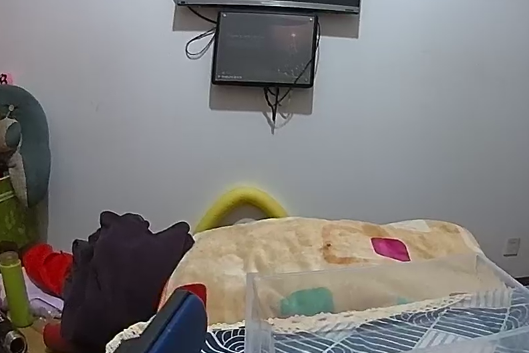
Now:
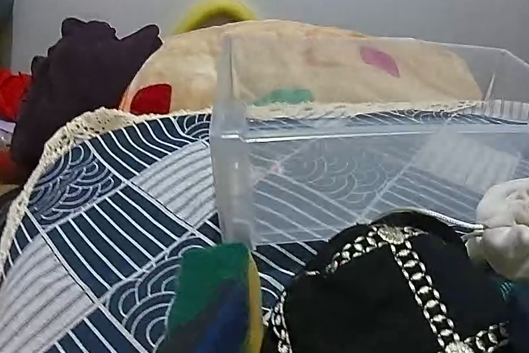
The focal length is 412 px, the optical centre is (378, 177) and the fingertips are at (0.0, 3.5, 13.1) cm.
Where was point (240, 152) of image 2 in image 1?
out of view
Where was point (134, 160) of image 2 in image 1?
out of view
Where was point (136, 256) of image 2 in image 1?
out of view
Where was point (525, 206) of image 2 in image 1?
out of view
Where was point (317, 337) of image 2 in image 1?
out of view
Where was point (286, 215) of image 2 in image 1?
out of view
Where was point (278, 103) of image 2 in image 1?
[297, 316]
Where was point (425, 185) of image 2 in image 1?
out of view
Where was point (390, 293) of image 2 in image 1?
out of view
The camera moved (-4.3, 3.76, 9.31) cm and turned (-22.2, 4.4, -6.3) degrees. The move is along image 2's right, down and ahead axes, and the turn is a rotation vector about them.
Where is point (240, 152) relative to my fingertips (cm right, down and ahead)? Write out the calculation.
In image 1: out of view, so can't triangulate
Estimated depth ≈ 17.7 cm
Right of the camera ≈ -6.2 cm
Down from the camera ≈ -1.1 cm
From the fingertips = (right, down, depth) − fingertips = (-6.2, -1.1, 17.7) − (0.0, 3.5, 13.1) = (-6.2, -4.6, 4.6) cm
Between the fingers? no
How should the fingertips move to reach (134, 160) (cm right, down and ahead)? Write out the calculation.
In image 1: out of view, so can't triangulate
Estimated depth ≈ 27.0 cm
Right of the camera ≈ -18.3 cm
Down from the camera ≈ -1.3 cm
From the fingertips = (right, down, depth) − fingertips = (-18.3, -1.3, 27.0) − (0.0, 3.5, 13.1) = (-18.3, -4.8, 13.9) cm
Between the fingers? no
